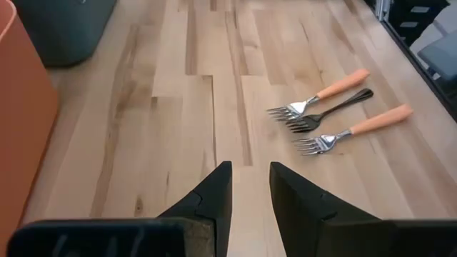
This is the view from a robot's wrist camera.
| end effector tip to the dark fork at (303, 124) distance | 229 mm |
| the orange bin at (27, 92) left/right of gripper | Left |
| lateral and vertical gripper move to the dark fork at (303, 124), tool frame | 90 mm right, 45 mm down |
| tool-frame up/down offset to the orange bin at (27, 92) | 13 mm up |
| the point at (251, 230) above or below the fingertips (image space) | Below |
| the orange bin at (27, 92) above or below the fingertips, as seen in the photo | Above |
